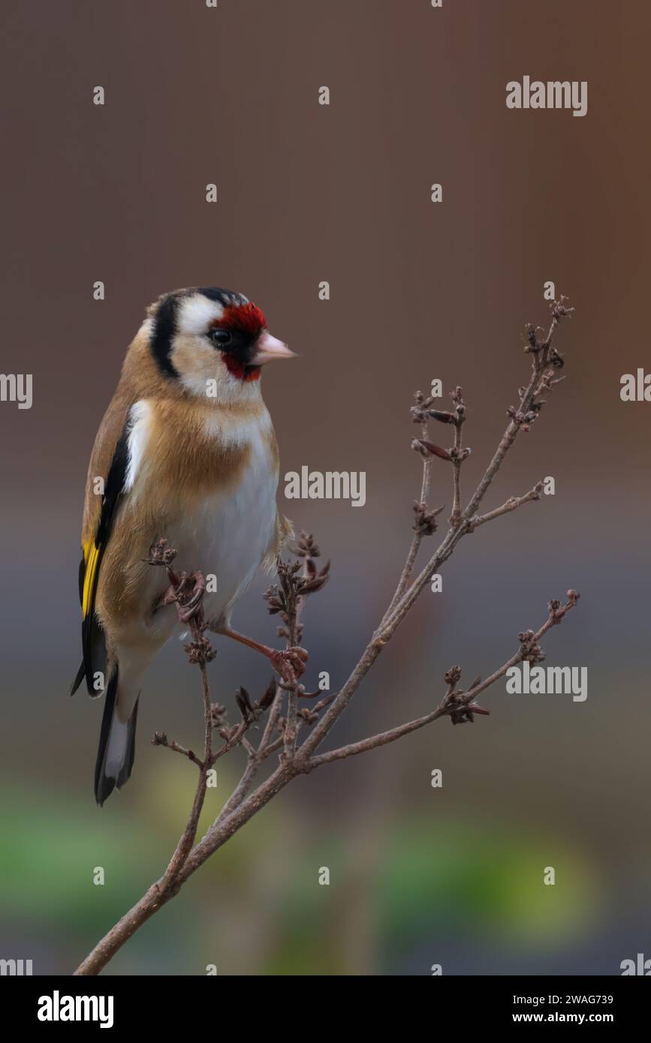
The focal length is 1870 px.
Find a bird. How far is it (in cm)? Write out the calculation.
Pixel: (179, 495)
Edges: (99, 804), (224, 291)
Span in pixels = sqrt((224 - 99)**2 + (804 - 291)**2) = 528 px
Physical span ~ 12.0 cm
Depth = focal length * physical span / span in pixels = 1870 * 12.0 / 528 = 42.5 cm
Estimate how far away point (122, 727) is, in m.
0.441
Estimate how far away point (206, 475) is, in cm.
42.0
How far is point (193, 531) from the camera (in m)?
0.419
